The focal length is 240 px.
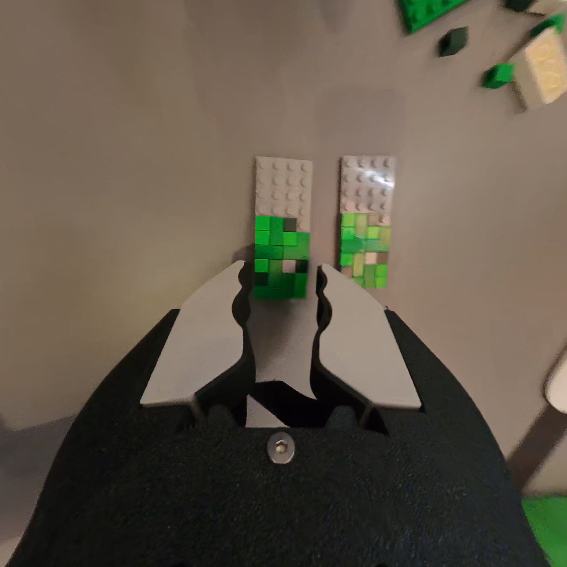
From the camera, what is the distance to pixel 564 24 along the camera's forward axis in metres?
0.133

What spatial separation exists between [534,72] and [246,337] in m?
0.205

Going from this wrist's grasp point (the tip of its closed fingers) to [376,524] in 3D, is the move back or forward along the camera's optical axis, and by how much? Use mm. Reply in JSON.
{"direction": "back", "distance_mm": 103}

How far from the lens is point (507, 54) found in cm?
13.5

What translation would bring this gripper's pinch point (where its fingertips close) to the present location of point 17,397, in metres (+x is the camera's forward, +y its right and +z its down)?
(0.010, -0.172, 0.083)

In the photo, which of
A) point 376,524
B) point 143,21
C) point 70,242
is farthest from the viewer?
point 70,242

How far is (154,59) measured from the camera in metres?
0.118

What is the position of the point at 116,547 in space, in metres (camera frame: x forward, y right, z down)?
(0.037, -0.026, 0.042)

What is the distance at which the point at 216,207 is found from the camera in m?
0.140

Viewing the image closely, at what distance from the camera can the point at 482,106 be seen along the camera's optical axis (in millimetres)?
141

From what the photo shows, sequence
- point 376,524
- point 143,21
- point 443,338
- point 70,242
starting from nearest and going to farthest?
point 376,524 < point 143,21 < point 70,242 < point 443,338

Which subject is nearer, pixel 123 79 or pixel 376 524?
pixel 376 524

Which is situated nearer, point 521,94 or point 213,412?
point 213,412

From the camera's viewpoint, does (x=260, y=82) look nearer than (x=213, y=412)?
No

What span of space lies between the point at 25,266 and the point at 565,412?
0.433 m

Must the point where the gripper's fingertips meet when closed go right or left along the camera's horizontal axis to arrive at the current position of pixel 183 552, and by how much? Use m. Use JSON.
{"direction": "left", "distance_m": 0.016}

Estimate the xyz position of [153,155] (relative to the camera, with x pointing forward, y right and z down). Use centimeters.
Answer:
(12.9, -7.0, -6.9)

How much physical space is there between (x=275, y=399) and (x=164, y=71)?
0.208m

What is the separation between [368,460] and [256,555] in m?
0.025

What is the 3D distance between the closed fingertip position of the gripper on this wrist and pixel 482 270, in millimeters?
146

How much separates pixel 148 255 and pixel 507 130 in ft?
0.762

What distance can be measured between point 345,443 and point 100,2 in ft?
0.656

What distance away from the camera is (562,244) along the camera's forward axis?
6.82 inches

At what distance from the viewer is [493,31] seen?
131mm

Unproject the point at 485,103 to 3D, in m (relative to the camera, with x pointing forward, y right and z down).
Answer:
(0.141, 0.120, -0.107)

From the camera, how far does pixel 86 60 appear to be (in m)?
0.115

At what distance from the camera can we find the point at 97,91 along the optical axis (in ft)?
0.389
